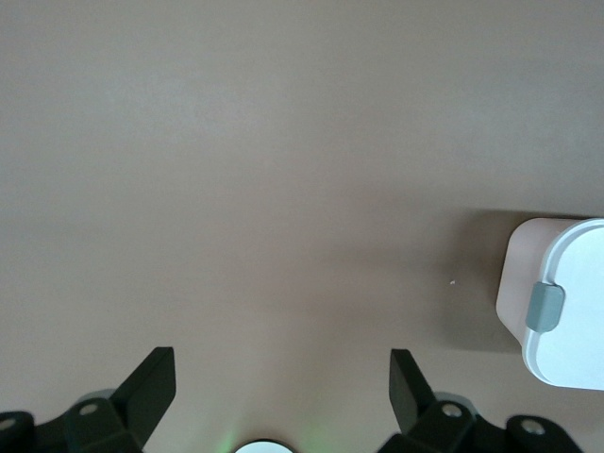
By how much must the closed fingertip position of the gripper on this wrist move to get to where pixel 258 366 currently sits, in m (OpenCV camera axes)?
(-0.075, 0.186, 0.500)

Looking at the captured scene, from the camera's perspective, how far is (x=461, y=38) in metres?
0.538

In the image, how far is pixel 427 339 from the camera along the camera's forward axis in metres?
0.651

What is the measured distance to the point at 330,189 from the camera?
1.936 ft

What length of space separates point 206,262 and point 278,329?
17.3cm

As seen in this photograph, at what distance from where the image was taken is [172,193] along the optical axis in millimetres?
593

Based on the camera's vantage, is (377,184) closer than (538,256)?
No

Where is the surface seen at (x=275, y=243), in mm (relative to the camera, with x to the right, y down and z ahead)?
(-50, 22, 612)

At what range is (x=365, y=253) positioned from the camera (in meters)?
0.615

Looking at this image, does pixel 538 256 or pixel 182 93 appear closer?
pixel 538 256

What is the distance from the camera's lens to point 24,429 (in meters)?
0.097

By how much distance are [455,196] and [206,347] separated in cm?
50.3

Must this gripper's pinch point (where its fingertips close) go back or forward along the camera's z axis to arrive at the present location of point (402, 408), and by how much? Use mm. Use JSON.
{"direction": "back", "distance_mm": 33}

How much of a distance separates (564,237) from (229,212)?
1.553 ft

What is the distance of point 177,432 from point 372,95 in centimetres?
70.3

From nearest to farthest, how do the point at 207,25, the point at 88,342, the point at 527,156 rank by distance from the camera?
1. the point at 207,25
2. the point at 527,156
3. the point at 88,342

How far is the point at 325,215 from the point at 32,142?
480 mm

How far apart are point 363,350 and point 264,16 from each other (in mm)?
568

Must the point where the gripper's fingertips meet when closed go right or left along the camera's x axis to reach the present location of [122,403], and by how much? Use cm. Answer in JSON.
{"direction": "left", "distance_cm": 4.7}

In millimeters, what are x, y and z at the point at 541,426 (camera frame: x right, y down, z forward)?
(61, 51, 94)

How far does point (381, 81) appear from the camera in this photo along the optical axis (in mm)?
552

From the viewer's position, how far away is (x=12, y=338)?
2.143 ft

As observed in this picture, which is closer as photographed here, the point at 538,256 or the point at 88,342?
the point at 538,256

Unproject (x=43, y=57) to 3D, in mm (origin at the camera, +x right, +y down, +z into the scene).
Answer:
(-393, -261, 546)

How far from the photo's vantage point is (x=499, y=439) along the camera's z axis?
0.098 metres

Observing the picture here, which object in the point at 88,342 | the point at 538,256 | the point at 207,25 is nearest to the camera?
the point at 538,256

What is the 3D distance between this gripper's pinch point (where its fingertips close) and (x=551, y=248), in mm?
441
